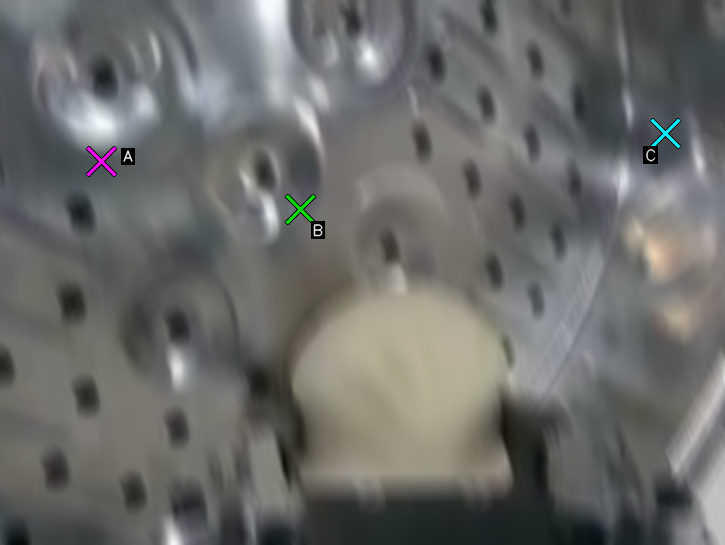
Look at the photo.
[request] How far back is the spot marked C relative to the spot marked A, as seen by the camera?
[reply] The depth gap between the spot marked A and the farther spot marked C is 6.1 centimetres.
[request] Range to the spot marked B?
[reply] From the viewpoint of this photo, the spot marked B is 22.4 centimetres away.
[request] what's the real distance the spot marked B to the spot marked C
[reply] As the crow flies, the spot marked B to the spot marked C is 13.2 centimetres.
